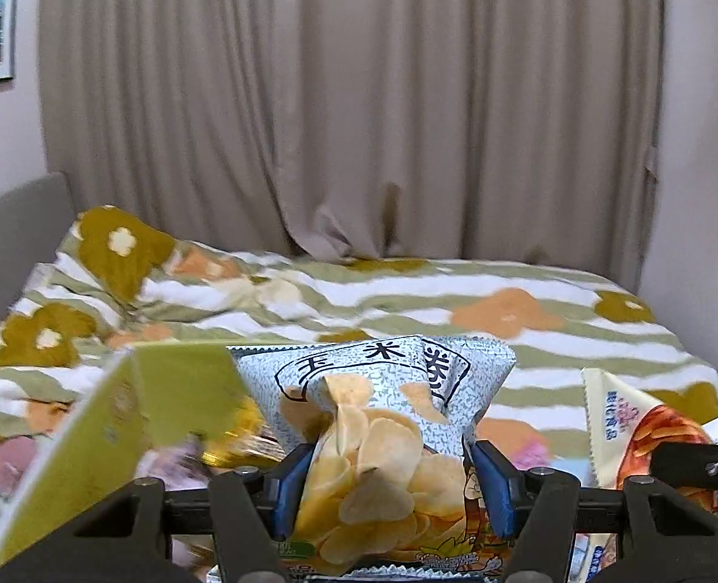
* **depth of pixel <501, 87>:** 4 feet
* **Euclidean distance pixel <104, 242> to pixel <652, 344>:** 5 feet
* **shallower of pixel <652, 344> and pixel <151, 211>:** pixel <652, 344>
* **depth reading for pixel <104, 242>:** 4 feet
* **closer to camera (pixel <335, 381> vs pixel <591, 290>):** pixel <335, 381>
* **camera-to-pixel <306, 235> distance:** 5 feet
